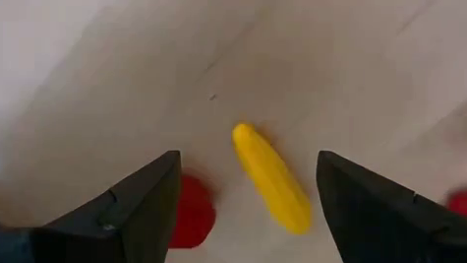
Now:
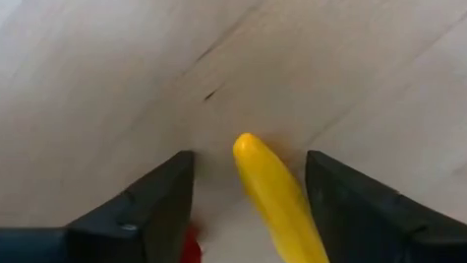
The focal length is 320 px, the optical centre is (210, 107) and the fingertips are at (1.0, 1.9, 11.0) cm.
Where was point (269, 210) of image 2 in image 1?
[262, 183]
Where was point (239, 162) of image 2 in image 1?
[237, 145]
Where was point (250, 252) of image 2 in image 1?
[251, 212]
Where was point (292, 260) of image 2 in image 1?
[280, 220]
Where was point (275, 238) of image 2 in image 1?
[268, 204]
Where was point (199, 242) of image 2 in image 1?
[212, 203]
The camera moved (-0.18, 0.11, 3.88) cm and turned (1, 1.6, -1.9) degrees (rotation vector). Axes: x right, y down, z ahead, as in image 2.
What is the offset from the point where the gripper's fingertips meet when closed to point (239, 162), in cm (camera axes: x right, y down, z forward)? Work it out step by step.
Match in image 1: (237, 145)
Lens distortion: small
Corrected for the turn = (237, 145) rotated by (-1, -1.6, 1.9) degrees = (227, 151)
Parallax in x = 227 − 239 = -12 px
Pixels from centre = 227 − 210 = 17 px
Depth = (focal length × move right − pixels from centre × move ahead) ÷ parallax = (320 × (-0.18) − 17 × 3.88) ÷ (-12) = (-57.6 − 65.96) ÷ (-12) = -123.56 ÷ (-12) = 10.3 cm
Right of the camera = (x − centre x) × depth ÷ focal length = (239 − 210) × 10.3 ÷ 320 = 0.9 cm
Down from the camera = (y − centre y) × depth ÷ focal length = (162 − 107) × 10.3 ÷ 320 = 1.8 cm
Offset = (right, down, depth) − fingertips = (0.9, 1.8, 10.3) − (1.0, 1.9, 11.0) = (-0.1, -0.1, -0.7) cm
If I closed now, would that point be between the fingertips? yes
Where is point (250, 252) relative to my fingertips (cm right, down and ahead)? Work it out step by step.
Match in image 1: (251, 212)
Lens distortion: small
Corrected for the turn = (251, 212) rotated by (-1, -1.6, 1.9) degrees = (239, 219)
Parallax in y = 219 − 252 = -33 px
Pixels from centre = 219 − 107 = 112 px
Depth = (focal length × move down − pixels from centre × move ahead) ÷ parallax = (320 × 0.11 − 112 × 3.88) ÷ (-33) = (35.2 − 434.56) ÷ (-33) = -399.36 ÷ (-33) = 12.1 cm
Right of the camera = (x − centre x) × depth ÷ focal length = (250 − 210) × 12.1 ÷ 320 = 1.5 cm
Down from the camera = (y − centre y) × depth ÷ focal length = (252 − 107) × 12.1 ÷ 320 = 5.5 cm
Offset = (right, down, depth) − fingertips = (1.5, 5.5, 12.1) − (1.0, 1.9, 11.0) = (0.5, 3.6, 1.1) cm
If I closed now, would that point be between the fingertips? no
